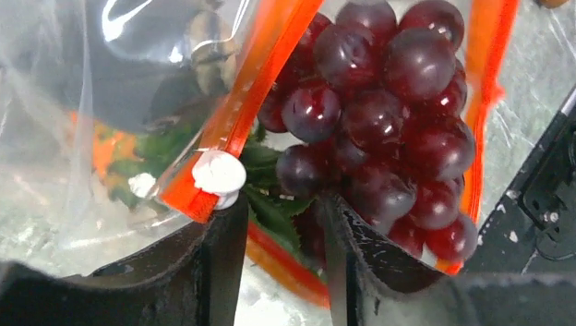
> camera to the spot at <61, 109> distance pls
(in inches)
10.9 inches
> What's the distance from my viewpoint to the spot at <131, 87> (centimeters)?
28.5 centimeters
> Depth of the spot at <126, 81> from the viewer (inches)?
11.2 inches
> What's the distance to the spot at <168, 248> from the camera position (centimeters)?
9.1 centimeters
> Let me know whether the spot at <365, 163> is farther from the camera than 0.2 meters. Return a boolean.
false
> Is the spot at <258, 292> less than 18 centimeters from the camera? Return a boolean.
false
